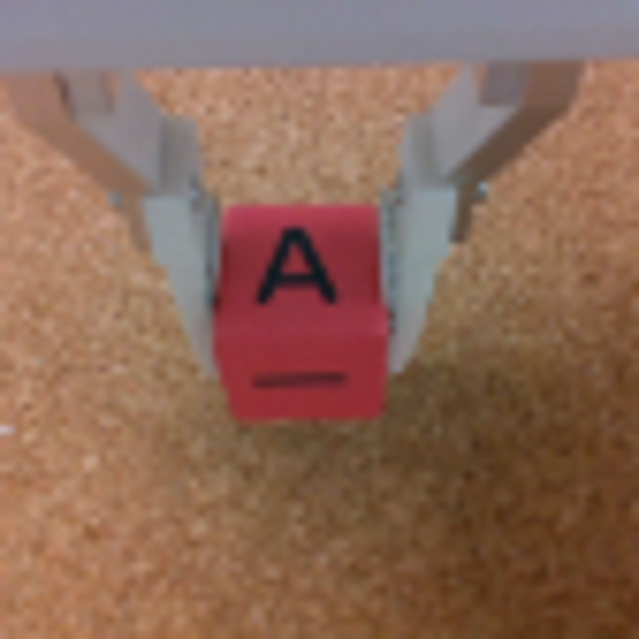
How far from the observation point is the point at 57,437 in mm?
227

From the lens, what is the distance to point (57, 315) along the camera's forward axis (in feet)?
0.821

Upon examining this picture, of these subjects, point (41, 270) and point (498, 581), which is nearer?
point (498, 581)

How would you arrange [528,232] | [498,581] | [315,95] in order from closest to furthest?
[498,581]
[528,232]
[315,95]

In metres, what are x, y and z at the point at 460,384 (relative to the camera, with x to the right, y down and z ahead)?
(0.036, 0.017, 0.219)

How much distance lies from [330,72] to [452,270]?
0.325ft

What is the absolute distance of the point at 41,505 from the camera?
217 millimetres

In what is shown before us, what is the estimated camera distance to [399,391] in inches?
8.68

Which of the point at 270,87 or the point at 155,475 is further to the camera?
the point at 270,87

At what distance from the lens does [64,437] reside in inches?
8.94

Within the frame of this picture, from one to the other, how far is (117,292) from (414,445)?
106 mm

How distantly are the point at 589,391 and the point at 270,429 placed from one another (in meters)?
0.086

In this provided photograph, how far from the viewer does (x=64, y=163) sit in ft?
0.936

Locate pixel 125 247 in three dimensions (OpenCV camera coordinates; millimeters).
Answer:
(-66, -24, 262)

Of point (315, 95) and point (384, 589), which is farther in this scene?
point (315, 95)

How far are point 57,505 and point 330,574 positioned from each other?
7.7cm

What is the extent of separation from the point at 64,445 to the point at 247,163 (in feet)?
0.365

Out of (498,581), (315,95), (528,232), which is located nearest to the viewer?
(498,581)

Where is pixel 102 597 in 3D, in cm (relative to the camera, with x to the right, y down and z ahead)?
(-5.6, 6.9, 20.2)

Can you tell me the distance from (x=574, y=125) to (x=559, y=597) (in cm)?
15.2

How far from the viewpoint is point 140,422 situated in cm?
22.6

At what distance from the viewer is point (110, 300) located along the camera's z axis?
0.823ft

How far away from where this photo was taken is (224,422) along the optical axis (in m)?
0.223
